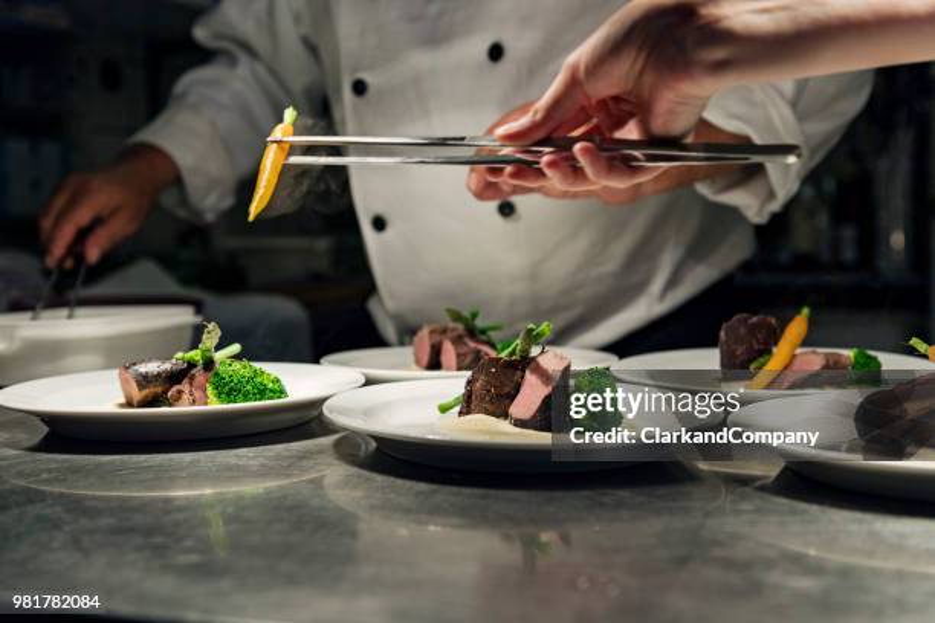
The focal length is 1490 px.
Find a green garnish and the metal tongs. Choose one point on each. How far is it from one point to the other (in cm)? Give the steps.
Green garnish: pixel (507, 351), depth ≈ 102.8 cm
Metal tongs: pixel (533, 150), depth ≈ 103.2 cm
Difference across the image ≈ 14.1 cm
Depth difference = 103.2 − 102.8 = 0.4 cm
Total distance = √(difference across the image² + depth difference²) = √(14.1² + 0.4²) = 14.1 cm
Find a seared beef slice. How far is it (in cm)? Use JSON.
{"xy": [543, 391], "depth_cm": 95.2}
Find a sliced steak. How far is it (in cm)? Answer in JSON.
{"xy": [813, 370], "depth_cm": 113.7}
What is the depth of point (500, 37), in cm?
149.4
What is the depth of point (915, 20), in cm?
95.7
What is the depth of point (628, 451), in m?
0.849
